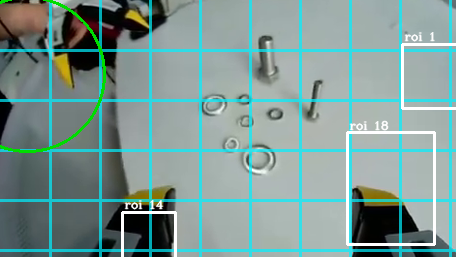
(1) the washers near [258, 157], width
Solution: 1.4in.
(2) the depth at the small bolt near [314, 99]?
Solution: 8.5in.
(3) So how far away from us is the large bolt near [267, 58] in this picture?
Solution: 10.3in.
